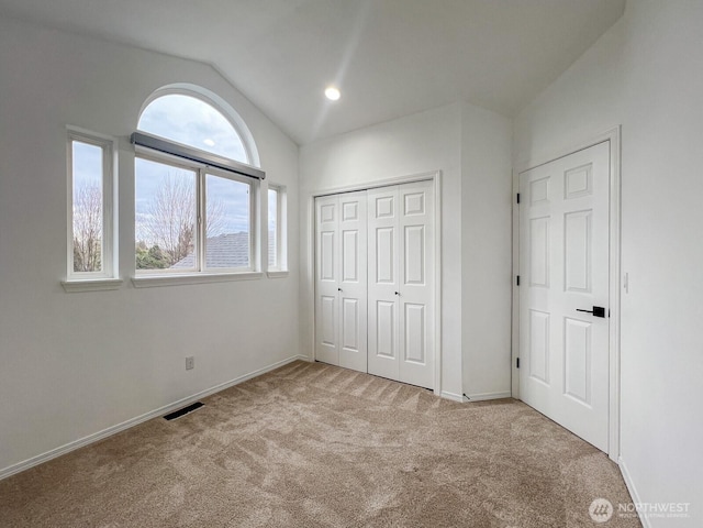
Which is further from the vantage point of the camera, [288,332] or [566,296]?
[288,332]

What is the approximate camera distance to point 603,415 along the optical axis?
6.90 feet

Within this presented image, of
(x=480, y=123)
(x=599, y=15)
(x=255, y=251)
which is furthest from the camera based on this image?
(x=255, y=251)

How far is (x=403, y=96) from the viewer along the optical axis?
291 centimetres

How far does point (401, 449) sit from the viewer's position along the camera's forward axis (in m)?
2.12

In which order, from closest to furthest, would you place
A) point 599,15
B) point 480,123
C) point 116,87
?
1. point 599,15
2. point 116,87
3. point 480,123

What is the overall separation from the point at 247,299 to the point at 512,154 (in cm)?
294

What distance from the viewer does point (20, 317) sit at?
1.93m

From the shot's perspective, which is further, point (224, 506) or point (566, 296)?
point (566, 296)

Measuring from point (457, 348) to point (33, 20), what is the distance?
148 inches

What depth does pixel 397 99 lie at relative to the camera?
2969 mm

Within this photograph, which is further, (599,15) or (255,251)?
(255,251)

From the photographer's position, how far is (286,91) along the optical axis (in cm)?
315

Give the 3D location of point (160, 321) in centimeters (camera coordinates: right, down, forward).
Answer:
(-157, 48, 263)

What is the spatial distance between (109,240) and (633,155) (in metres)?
3.50

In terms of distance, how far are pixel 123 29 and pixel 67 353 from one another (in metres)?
2.25

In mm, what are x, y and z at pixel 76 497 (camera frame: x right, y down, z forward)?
(-1475, 1251, 1710)

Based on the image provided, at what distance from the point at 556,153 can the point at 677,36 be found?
1110mm

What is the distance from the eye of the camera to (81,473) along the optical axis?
190 centimetres

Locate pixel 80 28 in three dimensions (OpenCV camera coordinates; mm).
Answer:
(-1785, -1554, 2104)

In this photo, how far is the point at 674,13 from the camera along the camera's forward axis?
4.48 feet

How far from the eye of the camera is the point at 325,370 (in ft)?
11.9

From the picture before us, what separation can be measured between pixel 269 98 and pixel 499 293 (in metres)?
2.96
